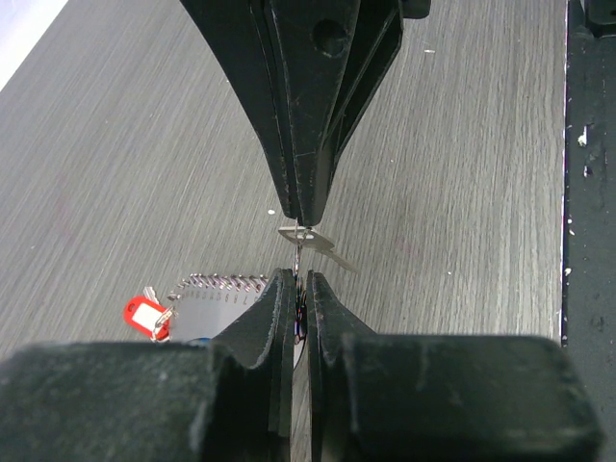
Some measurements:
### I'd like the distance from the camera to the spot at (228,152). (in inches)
Around 13.1 inches.

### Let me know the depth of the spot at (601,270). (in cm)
That's 19.9 centimetres.

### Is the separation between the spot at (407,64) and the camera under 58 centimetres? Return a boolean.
true

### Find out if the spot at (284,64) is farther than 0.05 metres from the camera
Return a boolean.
true

